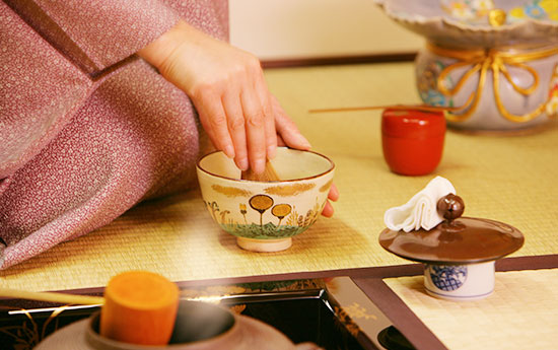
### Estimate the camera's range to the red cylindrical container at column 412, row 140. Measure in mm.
1330 mm from the camera.

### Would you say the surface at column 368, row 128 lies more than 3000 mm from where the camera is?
No.

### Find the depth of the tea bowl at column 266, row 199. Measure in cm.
About 104.6 cm from the camera.

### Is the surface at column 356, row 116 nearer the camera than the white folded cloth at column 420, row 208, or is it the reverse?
It looks like the white folded cloth at column 420, row 208 is nearer.

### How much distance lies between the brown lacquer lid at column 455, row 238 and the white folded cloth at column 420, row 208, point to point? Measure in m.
About 0.036 m.

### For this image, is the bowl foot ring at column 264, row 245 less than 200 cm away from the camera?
Yes.

